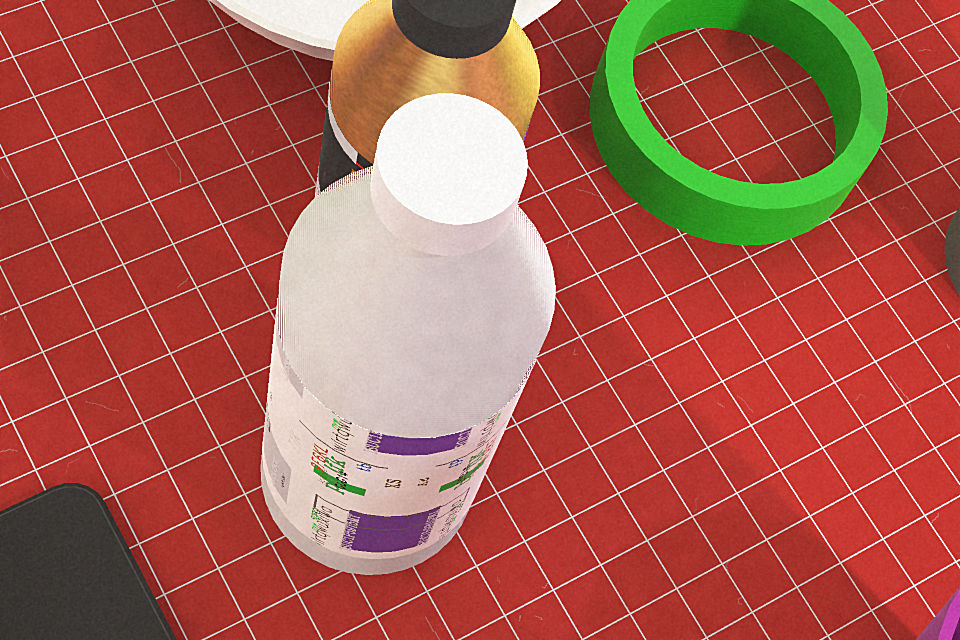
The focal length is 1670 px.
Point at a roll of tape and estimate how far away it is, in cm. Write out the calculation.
Position in the image: (704, 191)
Edge pixels: (591, 122), (885, 122)
Size in the image = 885 − 591 = 294 px
Actual size ≈ 9.5 cm
Distance = focal length × actual size / size in the image = 1670 × 9.5 / 294 = 54.0 cm
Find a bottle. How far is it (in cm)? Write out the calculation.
Position in the image: (403, 339)
Edge pixels: (275, 318), (539, 349)
Size in the image = √((539 − 275)² + (349 − 318)²) = 266 px
Actual size ≈ 6.0 cm
Distance = focal length × actual size / size in the image = 1670 × 6.0 / 266 = 37.7 cm
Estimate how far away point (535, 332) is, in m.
0.369
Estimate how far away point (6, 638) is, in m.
0.439
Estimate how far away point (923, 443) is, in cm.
51.6
